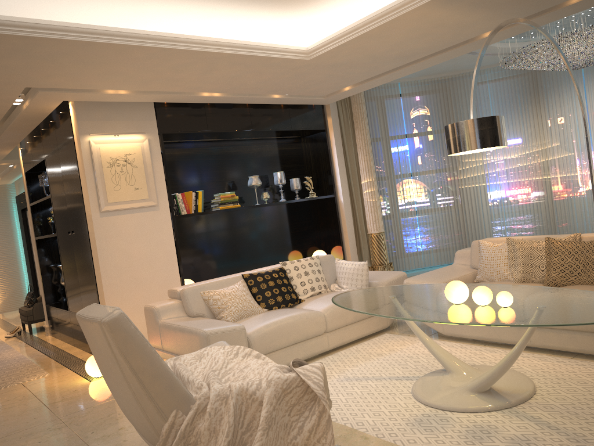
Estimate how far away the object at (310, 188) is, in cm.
706.6
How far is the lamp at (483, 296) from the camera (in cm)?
303.1
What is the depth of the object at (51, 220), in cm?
700.5
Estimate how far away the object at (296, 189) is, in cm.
723.3
